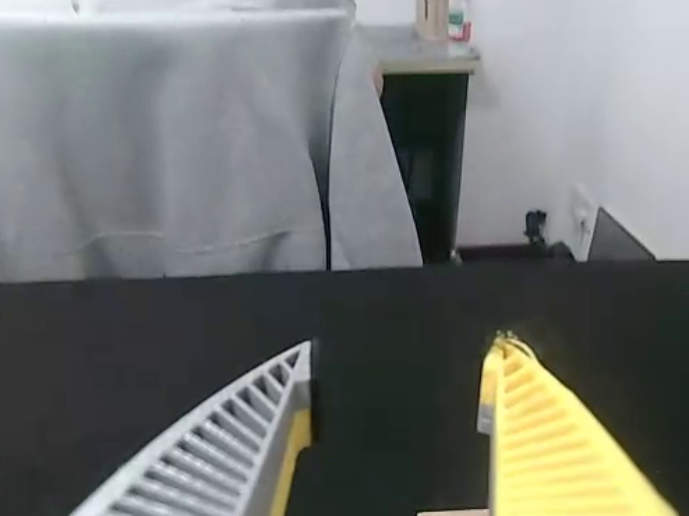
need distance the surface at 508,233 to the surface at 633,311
151.1 cm

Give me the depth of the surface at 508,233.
204.9 cm

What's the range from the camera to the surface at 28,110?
66.3 cm

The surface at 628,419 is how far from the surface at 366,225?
37.9 cm

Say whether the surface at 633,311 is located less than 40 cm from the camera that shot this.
No

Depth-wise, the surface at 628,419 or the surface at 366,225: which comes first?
The surface at 628,419

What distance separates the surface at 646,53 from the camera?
148.2 cm

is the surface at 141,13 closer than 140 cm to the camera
Yes

